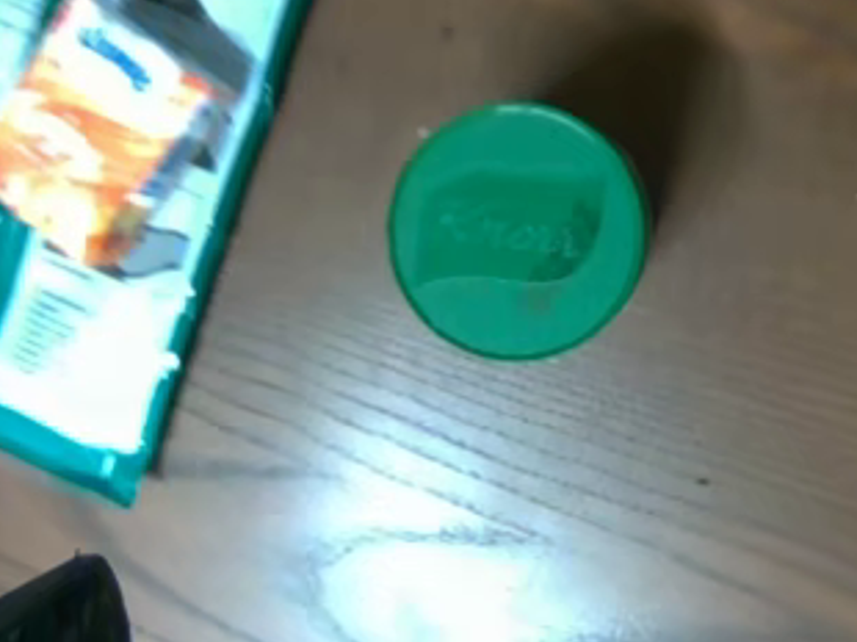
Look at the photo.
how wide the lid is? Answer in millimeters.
Approximately 64 millimetres
